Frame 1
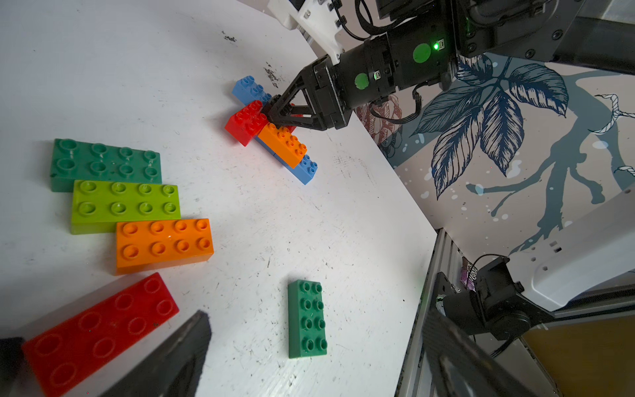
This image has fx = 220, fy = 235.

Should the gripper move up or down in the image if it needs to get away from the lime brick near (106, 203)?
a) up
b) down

b)

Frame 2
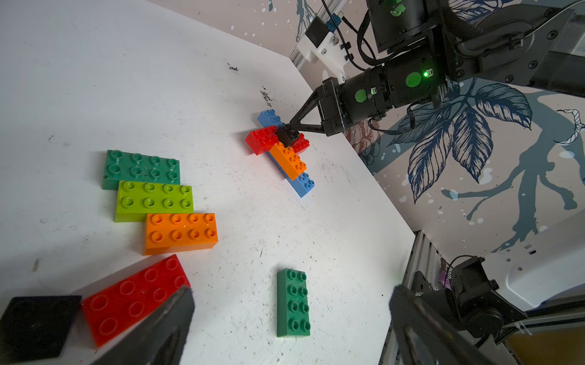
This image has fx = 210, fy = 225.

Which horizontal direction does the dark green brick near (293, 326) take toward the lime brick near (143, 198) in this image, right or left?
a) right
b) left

b)

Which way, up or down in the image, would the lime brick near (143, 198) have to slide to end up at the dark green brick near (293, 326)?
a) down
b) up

a)

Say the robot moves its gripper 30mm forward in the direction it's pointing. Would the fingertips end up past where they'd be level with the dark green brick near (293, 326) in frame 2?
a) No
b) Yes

a)

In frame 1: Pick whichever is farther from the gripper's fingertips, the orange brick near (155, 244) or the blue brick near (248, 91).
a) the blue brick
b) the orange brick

a)

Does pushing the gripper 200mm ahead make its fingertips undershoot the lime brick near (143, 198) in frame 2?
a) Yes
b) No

b)

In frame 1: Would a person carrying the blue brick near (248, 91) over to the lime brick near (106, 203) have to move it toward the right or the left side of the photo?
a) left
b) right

a)

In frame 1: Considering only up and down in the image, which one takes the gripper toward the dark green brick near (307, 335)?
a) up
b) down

b)

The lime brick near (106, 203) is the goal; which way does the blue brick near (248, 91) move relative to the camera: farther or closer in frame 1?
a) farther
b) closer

b)

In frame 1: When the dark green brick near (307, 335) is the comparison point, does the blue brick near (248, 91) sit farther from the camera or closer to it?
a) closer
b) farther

b)

